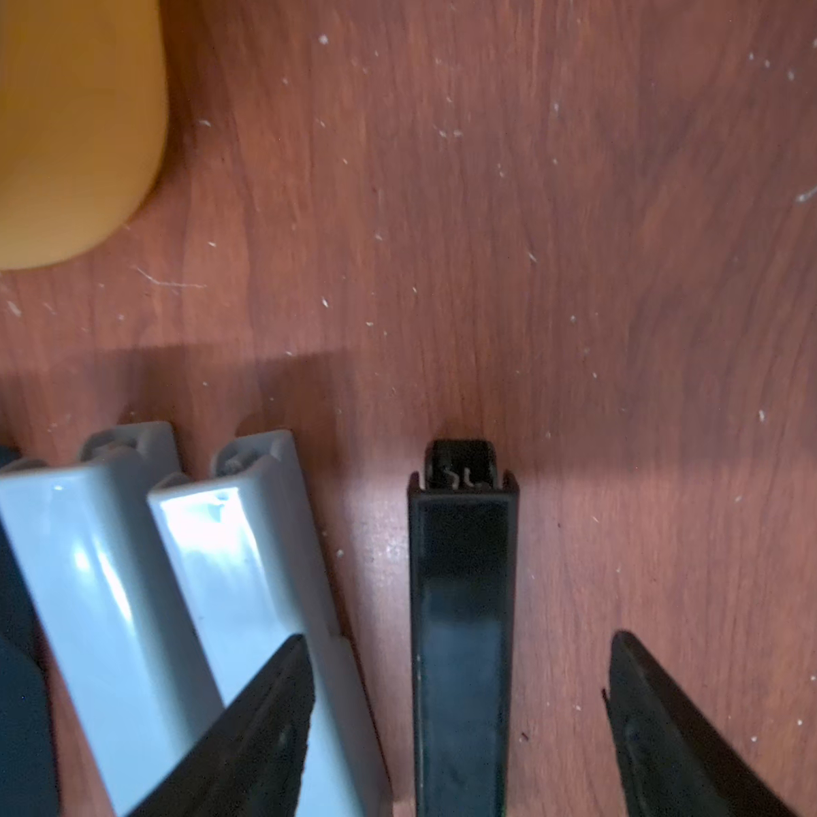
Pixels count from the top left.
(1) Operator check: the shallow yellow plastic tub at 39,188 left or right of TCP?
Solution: Left.
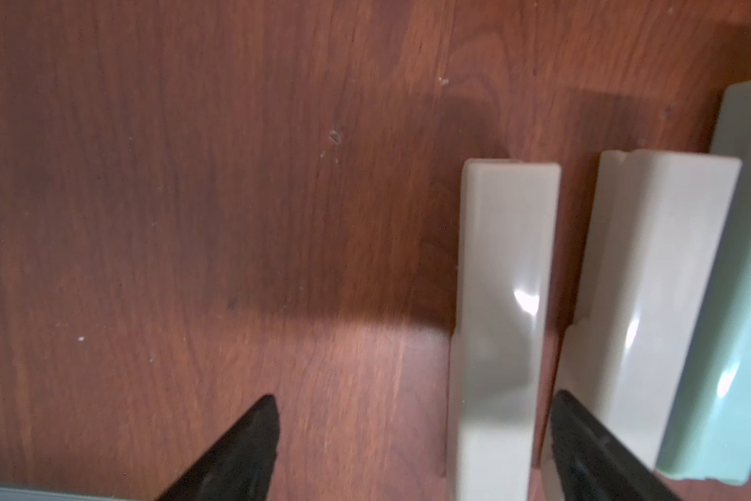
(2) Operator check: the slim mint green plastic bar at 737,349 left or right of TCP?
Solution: Right.
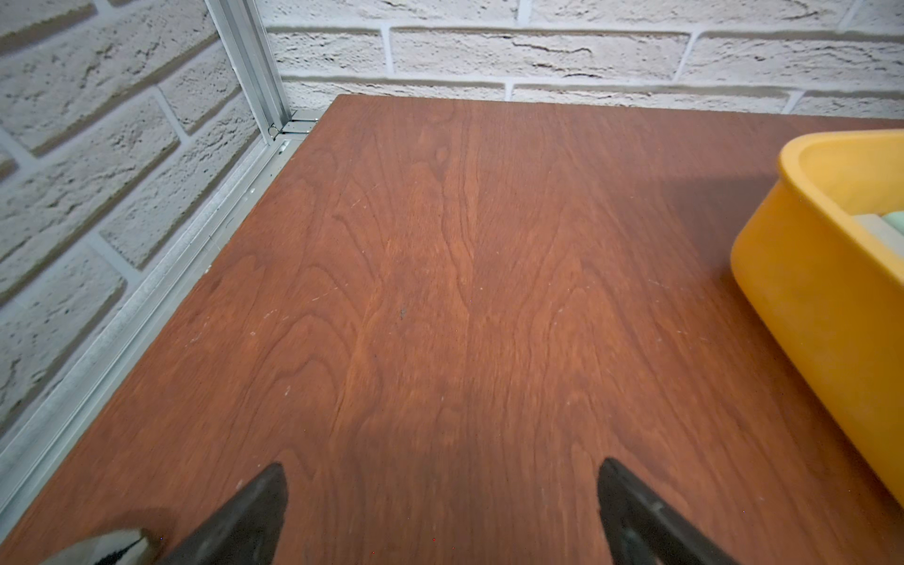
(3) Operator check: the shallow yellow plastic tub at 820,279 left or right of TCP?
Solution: Right.
